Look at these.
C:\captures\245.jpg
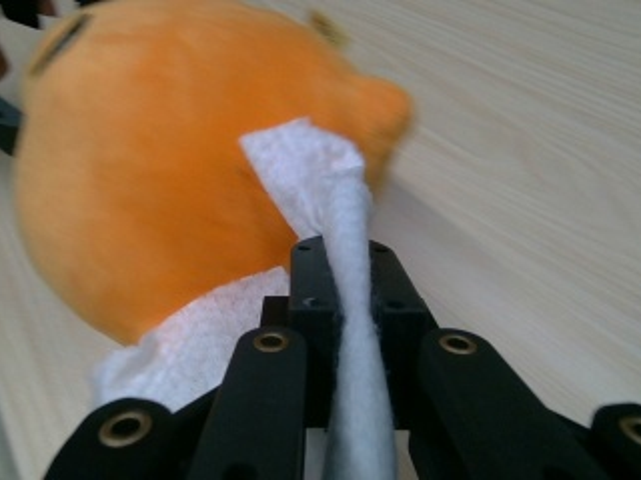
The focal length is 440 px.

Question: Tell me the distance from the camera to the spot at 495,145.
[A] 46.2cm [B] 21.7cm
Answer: [B]

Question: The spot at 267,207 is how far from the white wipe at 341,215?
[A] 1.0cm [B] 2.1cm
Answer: [B]

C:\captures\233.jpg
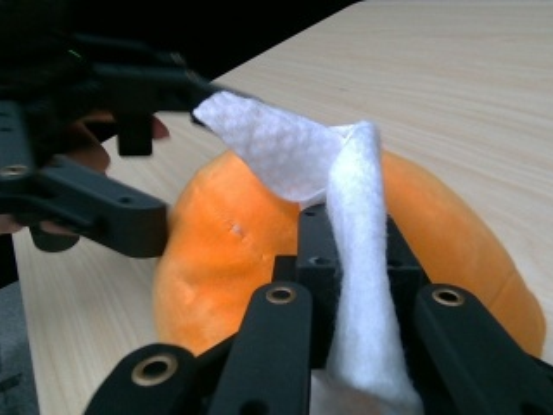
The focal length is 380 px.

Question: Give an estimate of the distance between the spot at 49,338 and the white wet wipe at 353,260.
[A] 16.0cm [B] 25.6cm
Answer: [B]

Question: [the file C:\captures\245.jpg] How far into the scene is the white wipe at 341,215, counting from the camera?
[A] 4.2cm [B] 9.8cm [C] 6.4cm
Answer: [B]

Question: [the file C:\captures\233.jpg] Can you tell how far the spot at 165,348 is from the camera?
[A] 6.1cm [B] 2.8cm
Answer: [A]

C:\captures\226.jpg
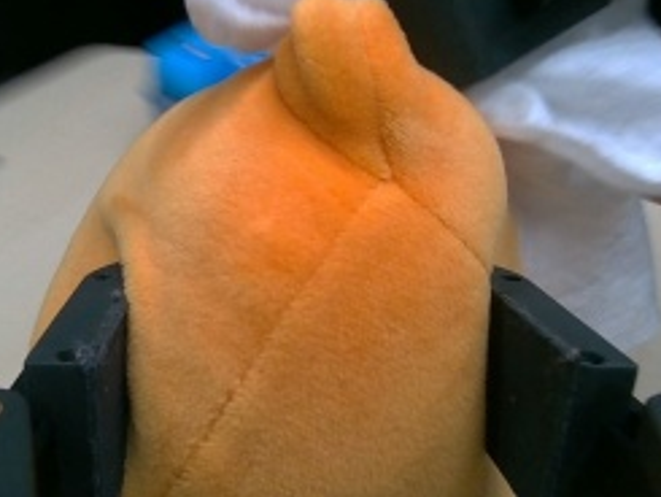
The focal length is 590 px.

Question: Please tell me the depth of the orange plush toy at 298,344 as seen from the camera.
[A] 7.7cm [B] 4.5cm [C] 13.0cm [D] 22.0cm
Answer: [A]

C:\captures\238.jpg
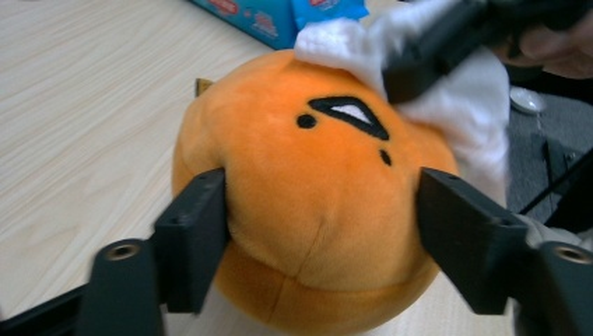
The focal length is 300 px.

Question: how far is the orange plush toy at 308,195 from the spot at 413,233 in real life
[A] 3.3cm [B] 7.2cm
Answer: [A]

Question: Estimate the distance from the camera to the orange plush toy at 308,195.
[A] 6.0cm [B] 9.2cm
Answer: [B]

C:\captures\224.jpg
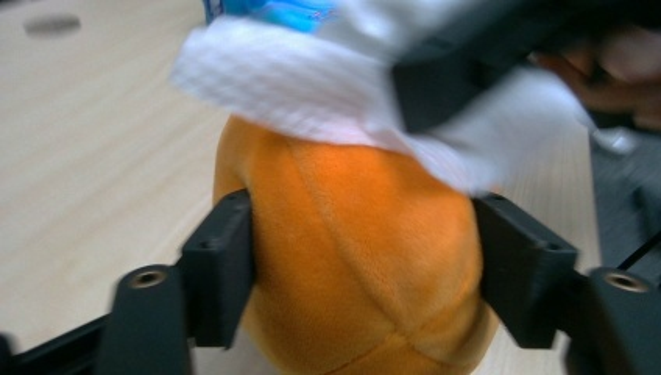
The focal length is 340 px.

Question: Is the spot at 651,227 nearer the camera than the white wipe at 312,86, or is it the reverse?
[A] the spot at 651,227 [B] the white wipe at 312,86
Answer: [B]

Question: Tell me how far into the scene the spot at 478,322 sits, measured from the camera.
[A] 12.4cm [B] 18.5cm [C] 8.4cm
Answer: [C]

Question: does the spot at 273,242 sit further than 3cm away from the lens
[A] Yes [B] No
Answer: [A]

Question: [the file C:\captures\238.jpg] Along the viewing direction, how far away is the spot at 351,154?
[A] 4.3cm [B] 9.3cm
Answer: [B]

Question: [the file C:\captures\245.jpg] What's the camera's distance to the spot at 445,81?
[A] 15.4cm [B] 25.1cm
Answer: [B]

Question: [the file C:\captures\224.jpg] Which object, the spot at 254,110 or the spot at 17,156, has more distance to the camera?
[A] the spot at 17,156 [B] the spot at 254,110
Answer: [A]

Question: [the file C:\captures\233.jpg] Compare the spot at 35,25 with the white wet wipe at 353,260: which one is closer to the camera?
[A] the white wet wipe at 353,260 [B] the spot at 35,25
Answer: [A]

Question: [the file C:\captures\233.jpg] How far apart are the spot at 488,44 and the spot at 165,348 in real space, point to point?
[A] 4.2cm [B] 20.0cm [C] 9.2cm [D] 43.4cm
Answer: [D]

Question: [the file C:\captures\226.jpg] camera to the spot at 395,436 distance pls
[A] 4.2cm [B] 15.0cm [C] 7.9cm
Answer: [C]

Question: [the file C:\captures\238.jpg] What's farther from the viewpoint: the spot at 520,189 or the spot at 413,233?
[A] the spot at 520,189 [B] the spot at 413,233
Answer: [A]

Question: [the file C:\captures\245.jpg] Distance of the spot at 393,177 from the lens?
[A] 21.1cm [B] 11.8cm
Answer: [A]

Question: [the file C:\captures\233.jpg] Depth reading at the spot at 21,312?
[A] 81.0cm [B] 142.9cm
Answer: [B]

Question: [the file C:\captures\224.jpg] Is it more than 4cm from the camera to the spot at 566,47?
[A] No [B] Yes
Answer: [B]

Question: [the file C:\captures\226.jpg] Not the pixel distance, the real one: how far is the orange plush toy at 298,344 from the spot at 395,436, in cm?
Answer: 1.8cm

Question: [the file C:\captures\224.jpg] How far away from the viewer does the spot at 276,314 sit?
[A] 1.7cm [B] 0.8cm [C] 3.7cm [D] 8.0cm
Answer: [D]

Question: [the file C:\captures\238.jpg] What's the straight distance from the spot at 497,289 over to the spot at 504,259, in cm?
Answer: 0.8cm

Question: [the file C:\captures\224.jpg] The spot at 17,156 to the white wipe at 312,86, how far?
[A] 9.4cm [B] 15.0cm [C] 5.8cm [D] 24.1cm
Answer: [D]

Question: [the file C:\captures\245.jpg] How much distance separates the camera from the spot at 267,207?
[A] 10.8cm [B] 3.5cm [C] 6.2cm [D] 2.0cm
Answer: [A]

